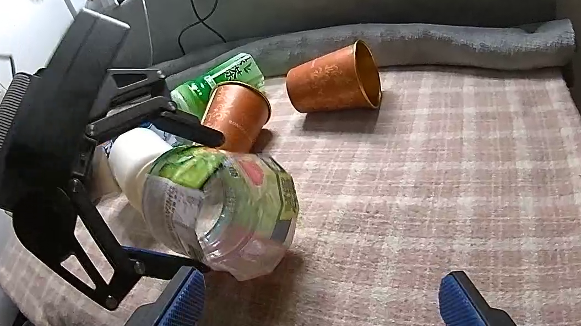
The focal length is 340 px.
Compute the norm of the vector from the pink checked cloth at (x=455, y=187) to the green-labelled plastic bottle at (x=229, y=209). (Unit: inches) I'd say 7 in.
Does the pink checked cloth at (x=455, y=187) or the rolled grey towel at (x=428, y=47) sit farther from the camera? I think the rolled grey towel.
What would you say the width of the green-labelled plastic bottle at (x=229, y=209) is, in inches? I'd put it at 3 in.
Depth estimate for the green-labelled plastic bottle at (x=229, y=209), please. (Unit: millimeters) The green-labelled plastic bottle at (x=229, y=209) sits about 179 mm away.
